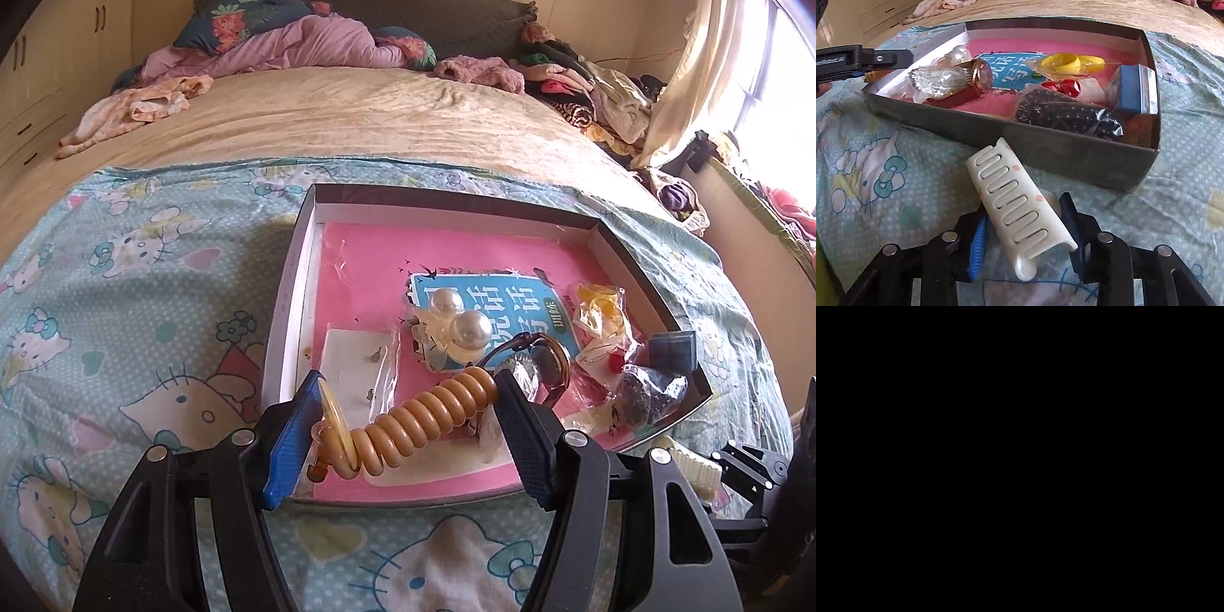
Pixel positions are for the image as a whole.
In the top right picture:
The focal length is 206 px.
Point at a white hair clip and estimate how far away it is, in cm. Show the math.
Pixel: (1019, 205)
Opposite edges: (991, 222), (1042, 194)
Apparent span = sqrt((1042 - 991)^2 + (222 - 194)^2) = 58 px
Actual span: about 2.6 cm
Distance = focal length * actual span / apparent span = 206 * 2.6 / 58 = 9.2 cm
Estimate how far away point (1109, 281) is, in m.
0.053
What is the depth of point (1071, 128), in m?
0.114
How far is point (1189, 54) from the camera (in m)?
0.238
